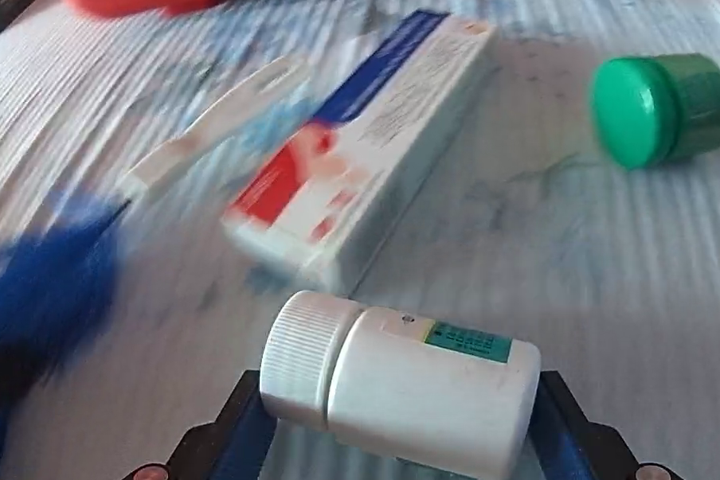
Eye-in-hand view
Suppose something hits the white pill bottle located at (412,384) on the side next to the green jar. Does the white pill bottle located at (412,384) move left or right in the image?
Left.
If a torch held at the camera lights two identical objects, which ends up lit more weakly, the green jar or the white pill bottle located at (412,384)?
The green jar.
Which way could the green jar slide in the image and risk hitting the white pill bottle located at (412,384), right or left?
Left.
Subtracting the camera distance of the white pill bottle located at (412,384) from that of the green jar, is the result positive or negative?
Positive.
